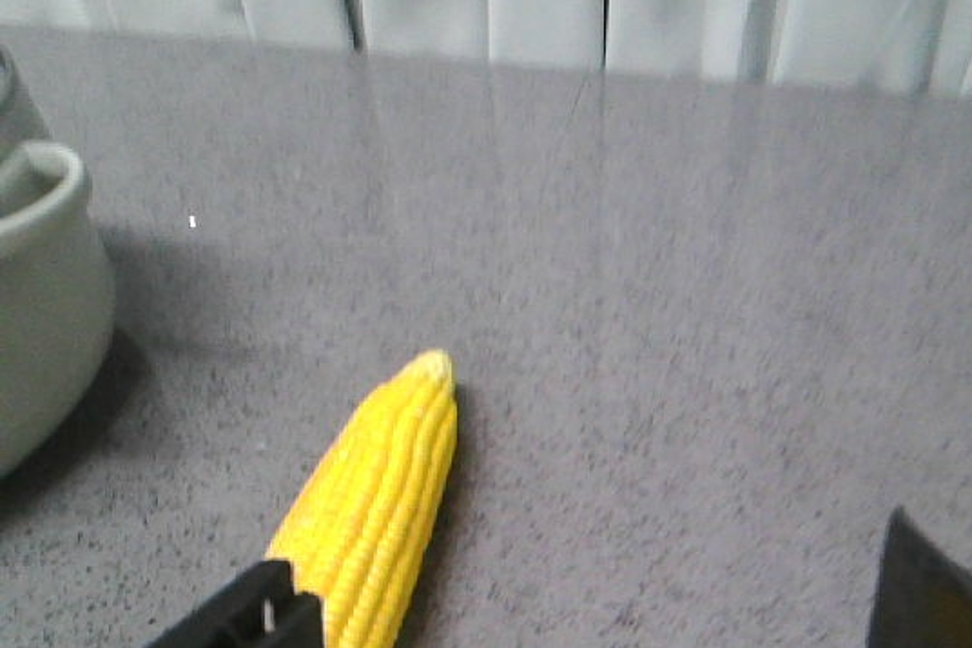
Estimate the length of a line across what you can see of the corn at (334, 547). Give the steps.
Physical span: about 4.8 cm
Edges: (280, 529), (415, 576)
Apparent span = sqrt((415 - 280)^2 + (576 - 529)^2) = 143 px
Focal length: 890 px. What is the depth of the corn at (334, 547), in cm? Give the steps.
Distance from the camera = focal length * physical span / apparent span = 890 * 4.8 / 143 = 29.9 cm
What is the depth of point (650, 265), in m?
0.49
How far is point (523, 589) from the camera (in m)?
0.33
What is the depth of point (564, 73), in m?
0.69
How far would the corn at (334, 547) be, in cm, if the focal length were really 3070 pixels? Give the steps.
Distance from the camera = focal length * physical span / apparent span = 3070 * 4.8 / 143 = 103.0 cm
